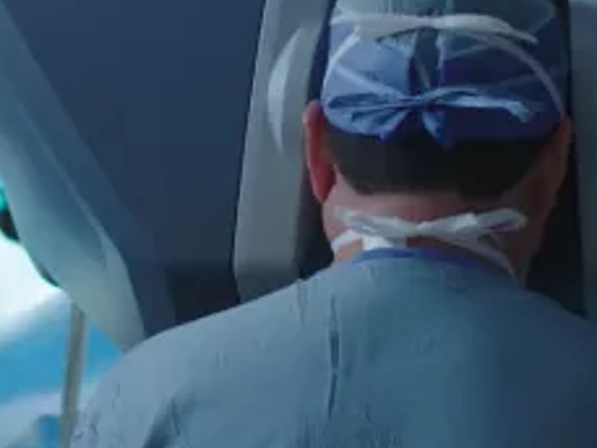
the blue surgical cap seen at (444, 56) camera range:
1.74 metres.
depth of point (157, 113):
1.86 metres.
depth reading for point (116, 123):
1.86 metres.
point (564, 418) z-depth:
1.66 metres.
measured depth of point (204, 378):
1.71 metres.
